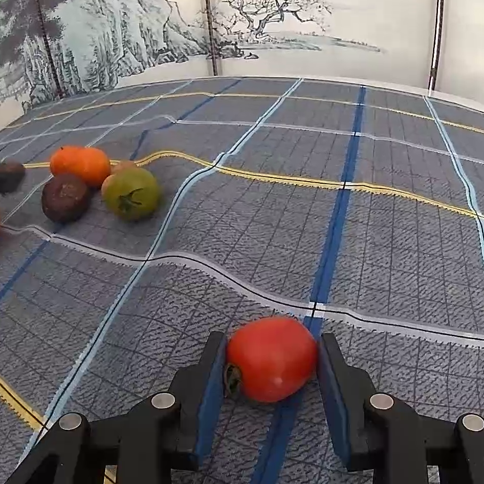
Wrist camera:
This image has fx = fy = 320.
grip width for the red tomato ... 31 millimetres.
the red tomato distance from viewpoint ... 104 millimetres.
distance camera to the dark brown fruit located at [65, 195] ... 204 millimetres.
